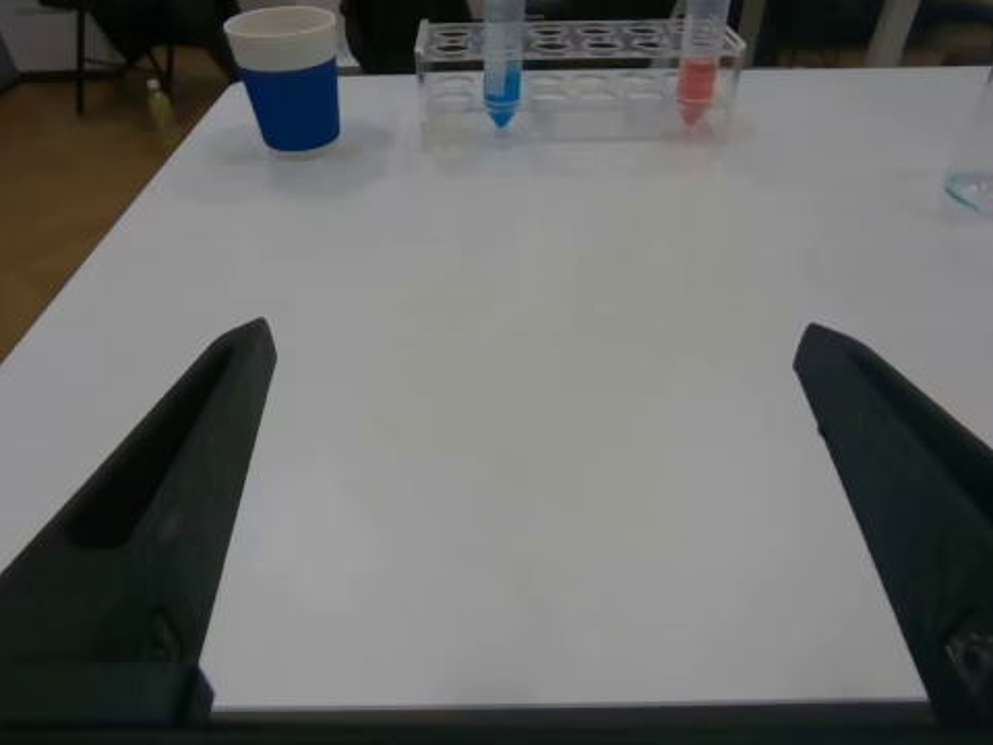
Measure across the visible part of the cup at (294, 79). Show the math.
Actual size ~ 6.4 cm
Edge pixels: (243, 81), (336, 78)
Size in pixels = sqrt((336 - 243)**2 + (81 - 78)**2) = 93 px
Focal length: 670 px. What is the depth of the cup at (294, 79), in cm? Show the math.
Depth = focal length * actual size / size in pixels = 670 * 6.4 / 93 = 46.1 cm
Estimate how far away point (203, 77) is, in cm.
276.7
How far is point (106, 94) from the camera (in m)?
2.62
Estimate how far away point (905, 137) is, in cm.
51.8
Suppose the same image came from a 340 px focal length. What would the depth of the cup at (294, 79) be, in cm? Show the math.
Depth = focal length * actual size / size in pixels = 340 * 6.4 / 93 = 23.4 cm
